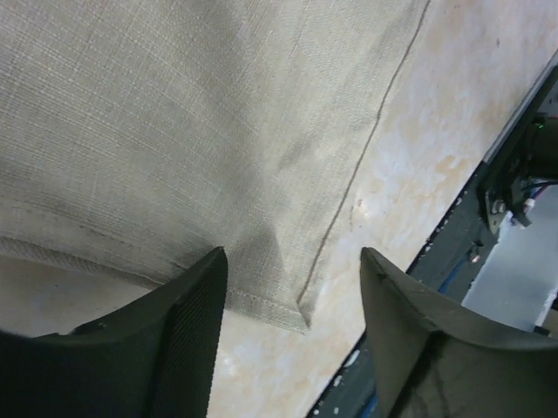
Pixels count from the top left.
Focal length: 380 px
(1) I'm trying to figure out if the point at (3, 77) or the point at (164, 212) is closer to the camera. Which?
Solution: point at (3, 77)
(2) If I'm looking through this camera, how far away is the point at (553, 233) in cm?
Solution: 58.8
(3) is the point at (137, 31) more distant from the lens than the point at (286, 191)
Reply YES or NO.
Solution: NO.
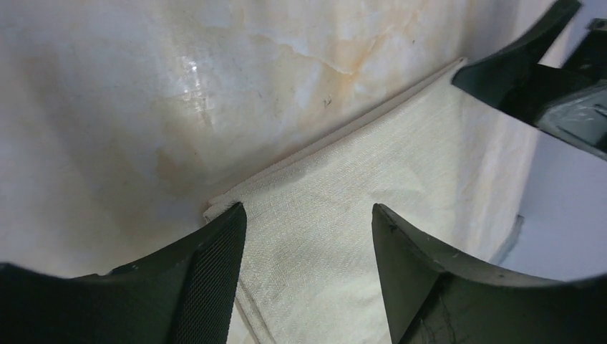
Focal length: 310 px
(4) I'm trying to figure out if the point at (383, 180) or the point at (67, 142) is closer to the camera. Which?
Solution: point at (67, 142)
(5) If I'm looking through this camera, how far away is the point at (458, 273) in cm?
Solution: 7.0
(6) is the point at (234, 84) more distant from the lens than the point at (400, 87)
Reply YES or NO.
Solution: NO.
